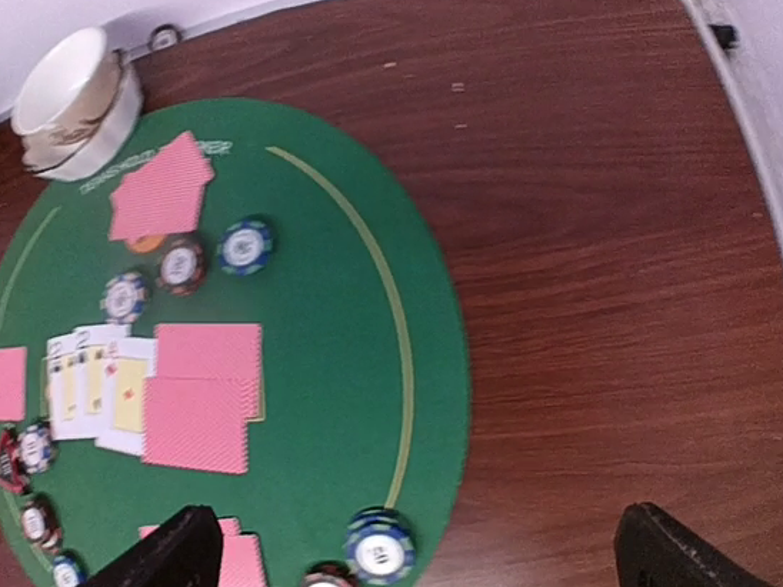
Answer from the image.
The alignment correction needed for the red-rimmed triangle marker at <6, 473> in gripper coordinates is 0.367 m to the left and 0.193 m down.
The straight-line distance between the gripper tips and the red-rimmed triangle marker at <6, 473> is 0.441 m.
